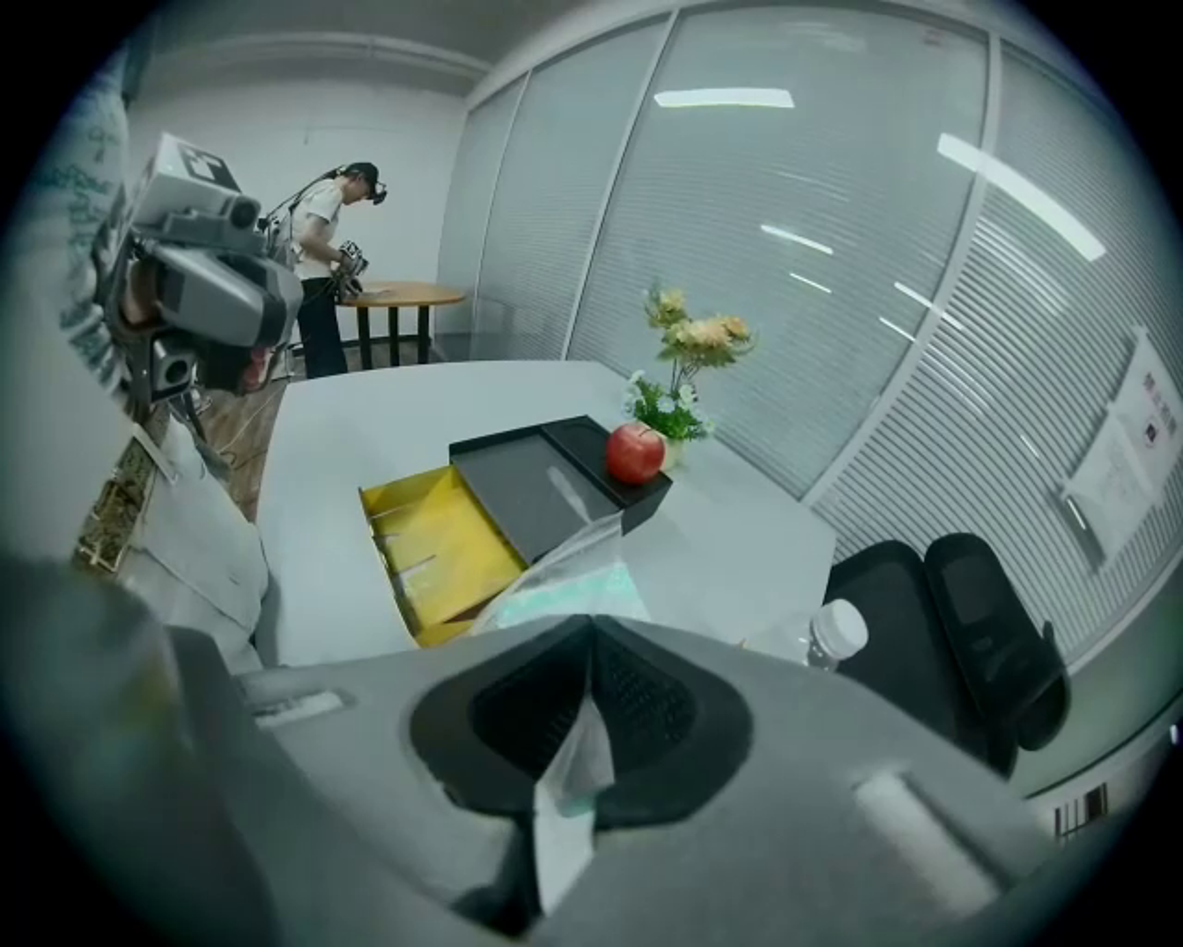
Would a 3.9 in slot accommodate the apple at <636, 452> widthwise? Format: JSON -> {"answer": true}
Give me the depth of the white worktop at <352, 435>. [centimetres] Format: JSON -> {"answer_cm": 39.7}
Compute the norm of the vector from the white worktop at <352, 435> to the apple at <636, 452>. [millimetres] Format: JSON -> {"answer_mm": 479}
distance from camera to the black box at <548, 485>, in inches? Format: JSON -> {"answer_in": 14.0}
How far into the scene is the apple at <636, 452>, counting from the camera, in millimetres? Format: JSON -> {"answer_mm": 343}
